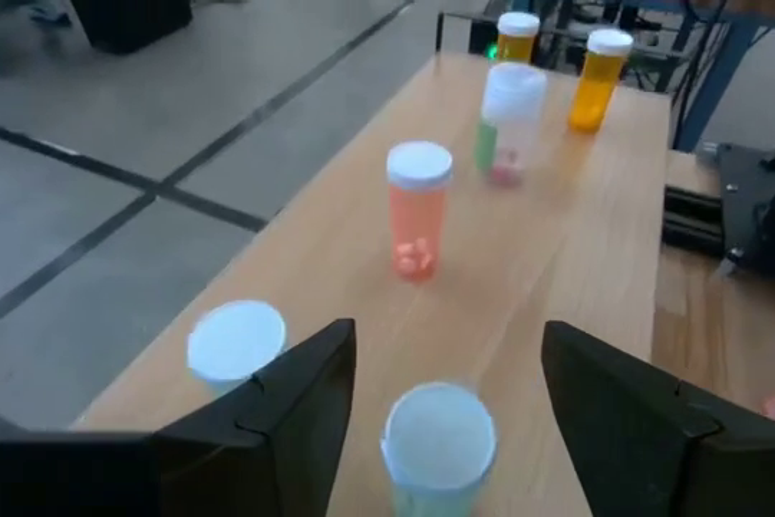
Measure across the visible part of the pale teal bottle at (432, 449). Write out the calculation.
Physical size ≈ 2.6 cm
Opposite edges: (381, 449), (495, 449)
Apparent size = 495 - 381 = 114 px
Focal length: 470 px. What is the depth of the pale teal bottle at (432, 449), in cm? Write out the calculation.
Distance = focal length * physical size / apparent size = 470 * 2.6 / 114 = 10.7 cm
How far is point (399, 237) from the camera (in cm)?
20.9
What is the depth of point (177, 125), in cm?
215.4
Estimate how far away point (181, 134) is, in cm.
210.8
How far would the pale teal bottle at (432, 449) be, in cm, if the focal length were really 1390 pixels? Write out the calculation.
Distance = focal length * physical size / apparent size = 1390 * 2.6 / 114 = 31.7 cm
